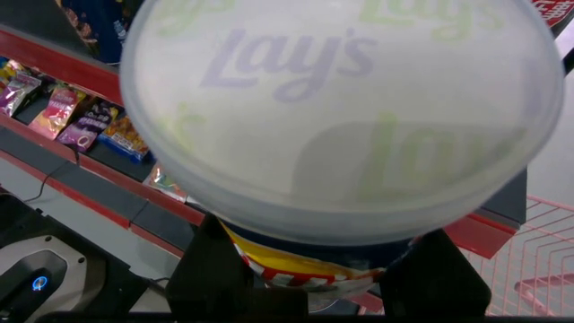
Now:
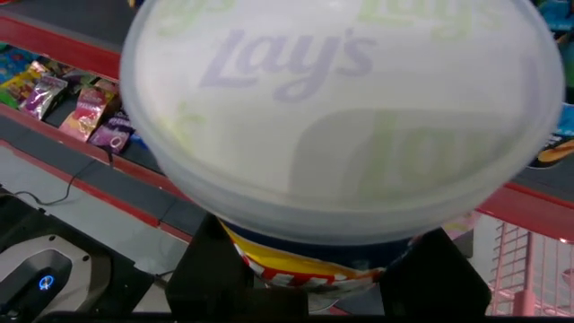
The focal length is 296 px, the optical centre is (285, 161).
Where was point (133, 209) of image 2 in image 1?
[105, 210]
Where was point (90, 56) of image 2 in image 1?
[33, 53]
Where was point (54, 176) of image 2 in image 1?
[29, 174]
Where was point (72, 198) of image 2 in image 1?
[46, 197]
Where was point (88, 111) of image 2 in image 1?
[59, 110]
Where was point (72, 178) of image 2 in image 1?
[46, 177]
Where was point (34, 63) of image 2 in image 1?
[11, 61]
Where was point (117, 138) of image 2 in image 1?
[84, 137]
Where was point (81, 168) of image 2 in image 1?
[55, 167]
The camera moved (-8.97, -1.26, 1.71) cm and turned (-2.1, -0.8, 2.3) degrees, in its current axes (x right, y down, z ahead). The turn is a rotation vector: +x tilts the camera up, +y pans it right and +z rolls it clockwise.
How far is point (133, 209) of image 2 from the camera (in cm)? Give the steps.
Same point in image 1: (105, 210)
Lens distortion: small
Without the rotation = (105, 210) rotated by (2.1, 0.8, -2.3) degrees = (113, 206)
Disparity in x = 113 − 133 = -20 px
Pixels from centre = 113 − 285 = -172 px
Depth = (focal length × move right − pixels from centre × move ahead) ÷ disparity = (296 × (-8.97) − (-172) × 1.71) ÷ (-20) = (-2655.12 − (-294.12)) ÷ (-20) = -2361 ÷ (-20) = 118.0 cm
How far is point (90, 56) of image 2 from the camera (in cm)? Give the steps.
Same point in image 1: (33, 53)
Lens distortion: small
Without the rotation = (33, 53) rotated by (2.1, 0.8, -2.3) degrees = (32, 52)
Disparity in x = 32 − 90 = -58 px
Pixels from centre = 32 − 285 = -253 px
Depth = (focal length × move right − pixels from centre × move ahead) ÷ disparity = (296 × (-8.97) − (-253) × 1.71) ÷ (-58) = (-2655.12 − (-432.63)) ÷ (-58) = -2222.49 ÷ (-58) = 38.3 cm
